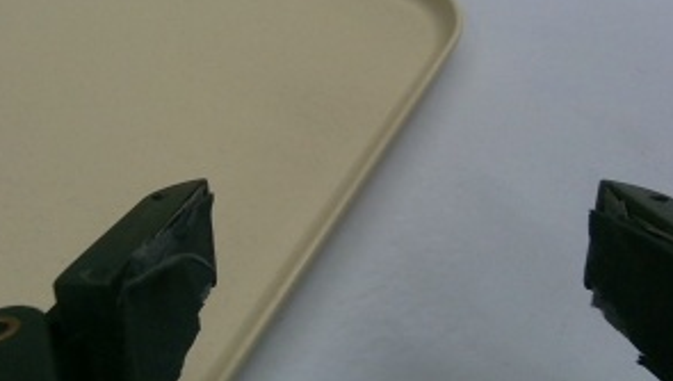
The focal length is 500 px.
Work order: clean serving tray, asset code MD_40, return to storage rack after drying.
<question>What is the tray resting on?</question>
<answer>The tray is resting on a pale, whitish surface.</answer>
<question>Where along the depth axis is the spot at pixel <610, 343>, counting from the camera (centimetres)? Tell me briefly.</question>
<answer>Somewhere near 15 centimeters.</answer>
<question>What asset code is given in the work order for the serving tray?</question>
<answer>MD_40</answer>
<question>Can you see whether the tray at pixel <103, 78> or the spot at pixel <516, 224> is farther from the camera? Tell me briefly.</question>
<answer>The tray at pixel <103, 78>, I'd say.</answer>
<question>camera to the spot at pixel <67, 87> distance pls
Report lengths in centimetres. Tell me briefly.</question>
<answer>Around 20 centimeters.</answer>
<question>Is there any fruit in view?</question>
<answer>No, there is no fruit in view.</answer>
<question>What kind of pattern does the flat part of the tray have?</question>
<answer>Plain, with faint fine speckles</answer>
